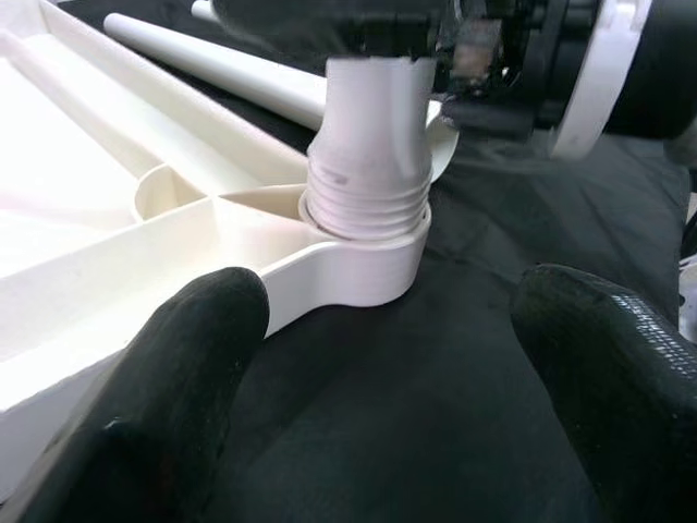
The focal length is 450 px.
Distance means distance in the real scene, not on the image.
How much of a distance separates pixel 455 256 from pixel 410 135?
0.336ft

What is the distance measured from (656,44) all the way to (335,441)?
14.8cm

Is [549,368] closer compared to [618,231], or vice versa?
[549,368]

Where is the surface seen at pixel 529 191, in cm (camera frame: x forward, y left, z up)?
(30.9, -12.4, 4.8)

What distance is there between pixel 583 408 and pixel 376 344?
0.121 m

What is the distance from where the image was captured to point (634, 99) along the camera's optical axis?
0.111 meters

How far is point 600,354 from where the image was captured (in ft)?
0.229

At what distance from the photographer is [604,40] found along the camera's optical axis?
10.6 cm

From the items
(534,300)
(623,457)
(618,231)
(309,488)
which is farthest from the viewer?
(618,231)

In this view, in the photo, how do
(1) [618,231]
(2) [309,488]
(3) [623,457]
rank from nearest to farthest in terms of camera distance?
(3) [623,457] → (2) [309,488] → (1) [618,231]

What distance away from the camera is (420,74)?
13.6 centimetres

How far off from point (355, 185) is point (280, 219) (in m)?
0.048

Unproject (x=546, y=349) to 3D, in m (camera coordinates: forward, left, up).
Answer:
(0.086, -0.038, -0.017)

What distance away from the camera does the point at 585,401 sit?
0.072 meters

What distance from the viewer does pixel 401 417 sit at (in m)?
0.165

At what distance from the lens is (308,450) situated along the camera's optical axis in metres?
0.152

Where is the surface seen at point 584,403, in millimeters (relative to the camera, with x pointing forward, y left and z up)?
(72, -38, -23)

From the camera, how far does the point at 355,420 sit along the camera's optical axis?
0.162 metres

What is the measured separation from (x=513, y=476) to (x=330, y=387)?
0.237 ft

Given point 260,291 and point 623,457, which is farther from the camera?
point 260,291

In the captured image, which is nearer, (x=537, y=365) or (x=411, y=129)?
(x=537, y=365)

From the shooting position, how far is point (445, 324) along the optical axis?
0.666 ft

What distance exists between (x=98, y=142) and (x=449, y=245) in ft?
0.705
